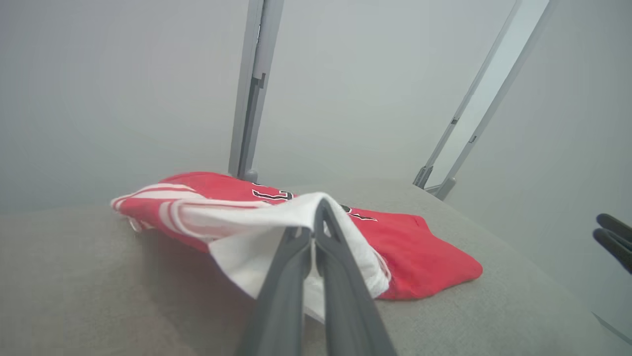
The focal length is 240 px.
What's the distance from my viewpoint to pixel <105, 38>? 35.7 centimeters.
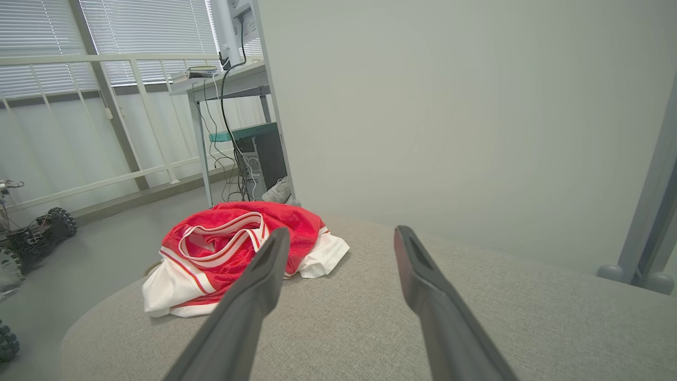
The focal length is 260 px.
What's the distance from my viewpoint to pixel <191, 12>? 218.1 centimeters.
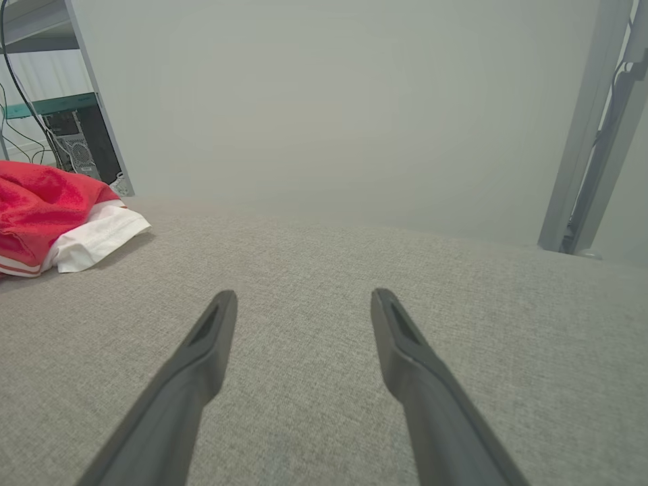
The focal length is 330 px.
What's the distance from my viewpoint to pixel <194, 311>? 19.3 centimeters.
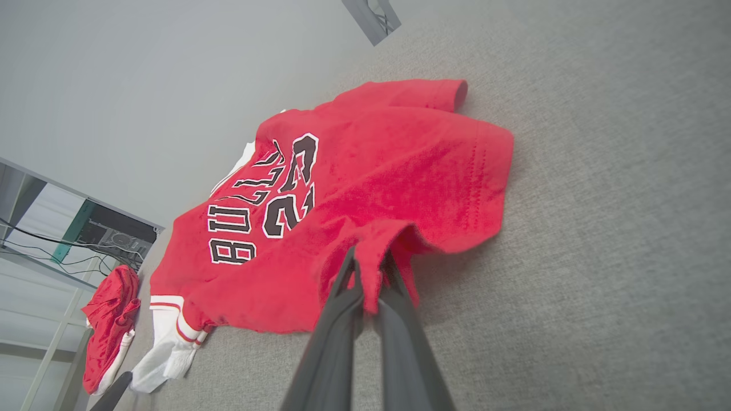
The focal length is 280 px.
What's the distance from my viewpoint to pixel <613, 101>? 12.9 centimeters.
